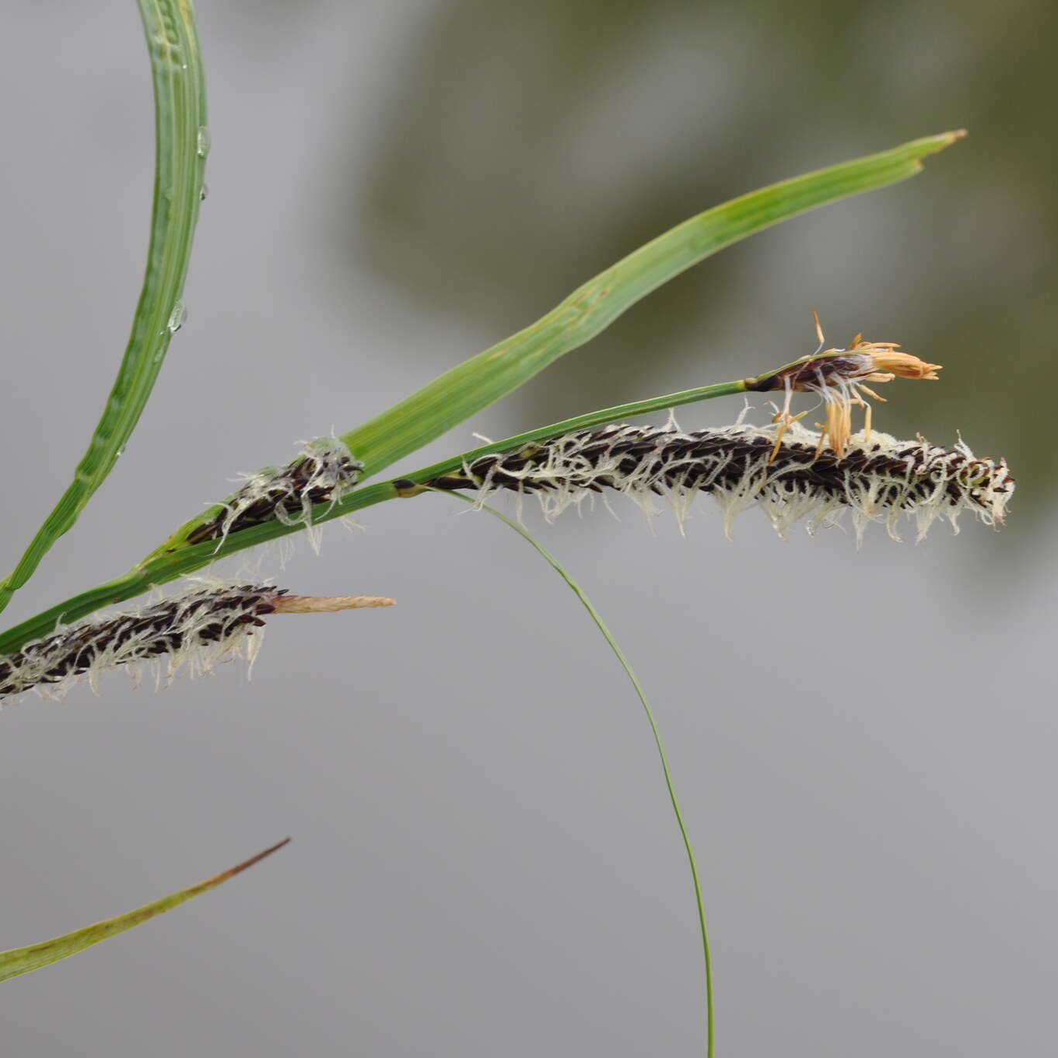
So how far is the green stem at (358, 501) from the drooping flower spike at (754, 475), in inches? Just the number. 0.8
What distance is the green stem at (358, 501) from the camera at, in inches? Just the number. 2.3
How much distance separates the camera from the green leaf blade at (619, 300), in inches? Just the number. 2.2
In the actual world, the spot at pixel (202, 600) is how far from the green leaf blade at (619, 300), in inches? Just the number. 1.0
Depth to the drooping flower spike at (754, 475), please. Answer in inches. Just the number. 2.2
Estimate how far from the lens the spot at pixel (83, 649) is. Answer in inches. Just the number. 2.2
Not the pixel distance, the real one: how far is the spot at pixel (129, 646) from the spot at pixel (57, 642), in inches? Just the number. 0.2
